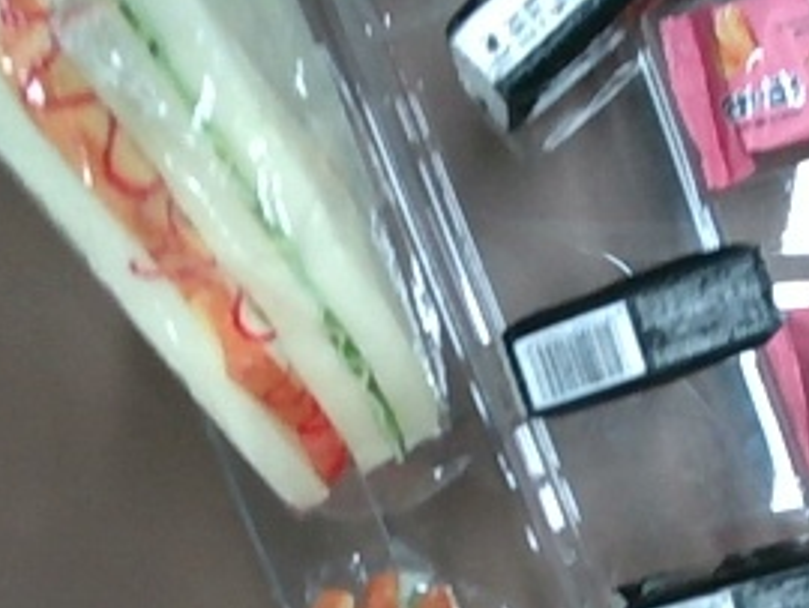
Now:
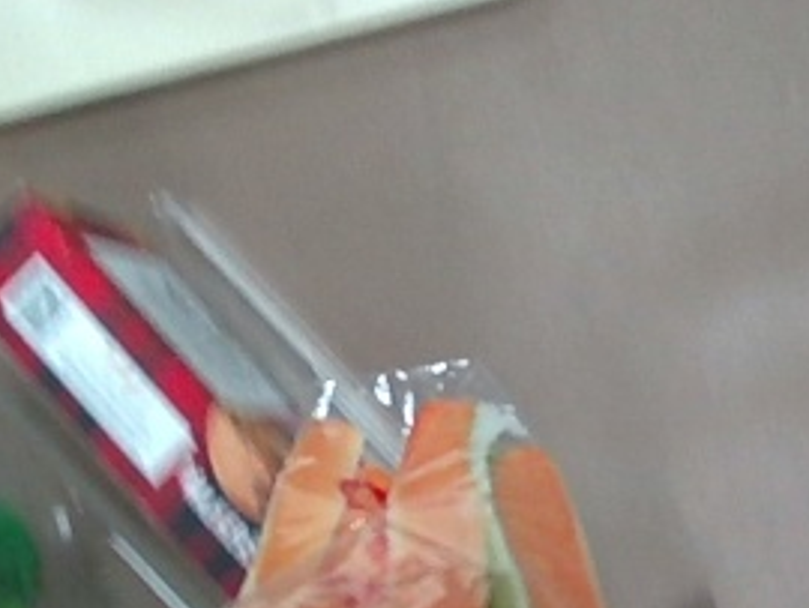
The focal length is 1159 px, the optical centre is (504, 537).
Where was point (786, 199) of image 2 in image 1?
out of view
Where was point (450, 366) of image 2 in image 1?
out of view
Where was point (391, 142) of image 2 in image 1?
out of view
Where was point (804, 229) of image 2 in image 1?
out of view
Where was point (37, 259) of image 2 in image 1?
out of view
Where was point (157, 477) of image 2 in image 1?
out of view
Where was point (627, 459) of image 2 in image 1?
out of view
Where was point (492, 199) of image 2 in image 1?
out of view
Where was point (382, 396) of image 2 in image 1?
out of view
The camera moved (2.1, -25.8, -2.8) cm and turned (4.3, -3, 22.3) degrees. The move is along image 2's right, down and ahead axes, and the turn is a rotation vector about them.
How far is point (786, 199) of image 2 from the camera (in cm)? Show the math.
Match in image 1: out of view, so can't triangulate
Depth by eye: about 45.0 cm
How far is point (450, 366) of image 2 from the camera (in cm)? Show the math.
Match in image 1: out of view, so can't triangulate
Depth by eye: about 46.2 cm
